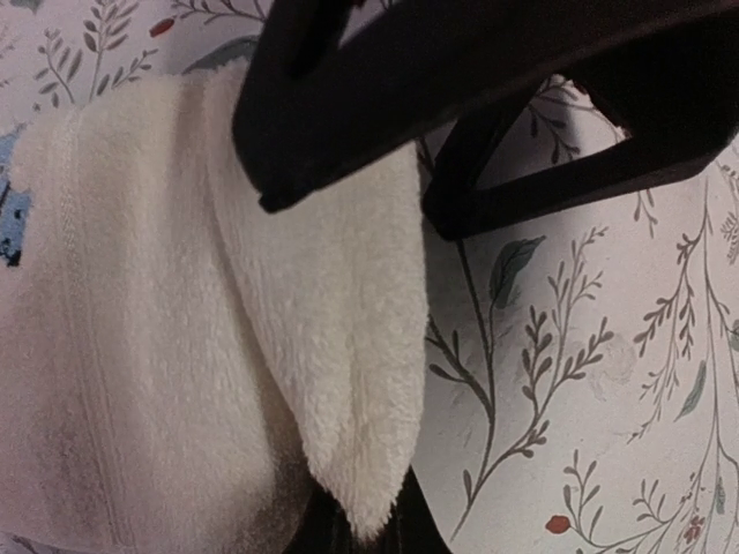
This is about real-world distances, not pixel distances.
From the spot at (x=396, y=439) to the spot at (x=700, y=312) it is fourteen centimetres.
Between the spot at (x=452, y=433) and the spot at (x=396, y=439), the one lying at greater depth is the spot at (x=452, y=433).
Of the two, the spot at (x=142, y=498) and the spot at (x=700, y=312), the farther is the spot at (x=700, y=312).
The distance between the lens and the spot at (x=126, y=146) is eight centimetres.
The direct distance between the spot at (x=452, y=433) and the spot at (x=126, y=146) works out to twelve centimetres.
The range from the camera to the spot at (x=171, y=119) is nine centimetres.
